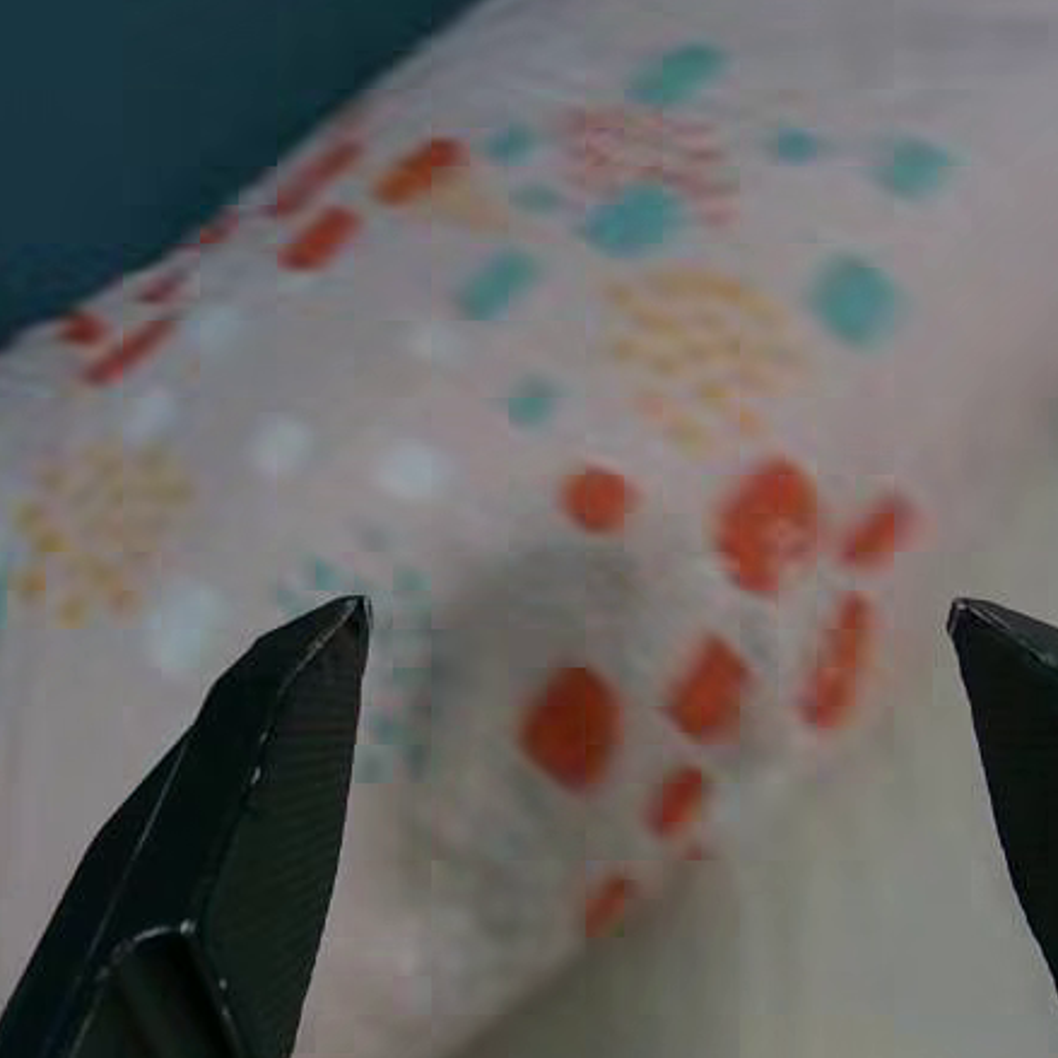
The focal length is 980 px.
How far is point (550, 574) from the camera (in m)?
0.24
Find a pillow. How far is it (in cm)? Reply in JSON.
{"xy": [625, 350], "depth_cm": 24.7}
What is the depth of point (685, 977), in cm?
27.8
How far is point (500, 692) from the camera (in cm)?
23.3
